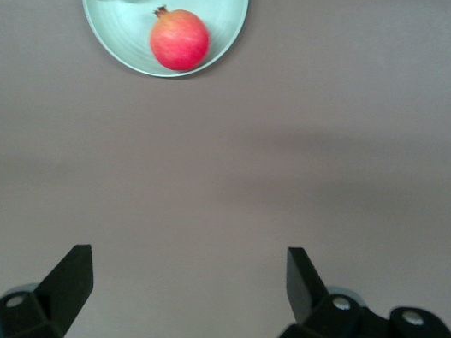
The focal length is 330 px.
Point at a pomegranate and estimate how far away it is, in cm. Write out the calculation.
Pixel: (179, 36)
Edges: (173, 70), (185, 10)
Size in the image = √((185 - 173)² + (70 - 10)²) = 61 px
Real size ≈ 7.9 cm
Depth = focal length × real size / size in the image = 330 × 7.9 / 61 = 42.7 cm
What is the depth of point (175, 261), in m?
0.570
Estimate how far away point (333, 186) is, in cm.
53.8
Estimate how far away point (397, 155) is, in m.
0.527
